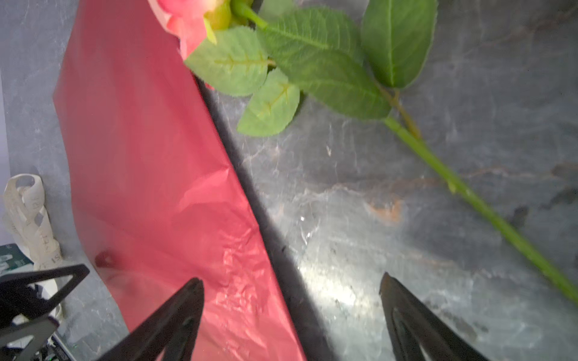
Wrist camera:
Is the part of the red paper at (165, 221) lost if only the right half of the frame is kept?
yes

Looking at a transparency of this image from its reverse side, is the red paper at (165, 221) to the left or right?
right

